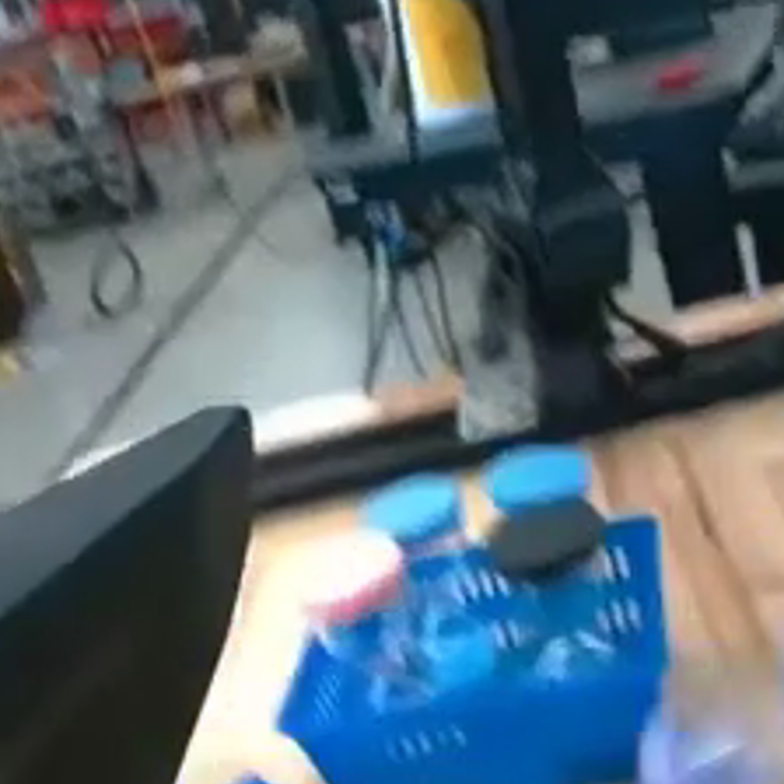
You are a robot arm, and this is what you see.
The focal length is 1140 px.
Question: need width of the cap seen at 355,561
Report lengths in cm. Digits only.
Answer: 3.6

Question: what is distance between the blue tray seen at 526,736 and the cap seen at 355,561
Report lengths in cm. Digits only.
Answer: 9.3

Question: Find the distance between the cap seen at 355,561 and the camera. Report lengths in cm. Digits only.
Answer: 44.3

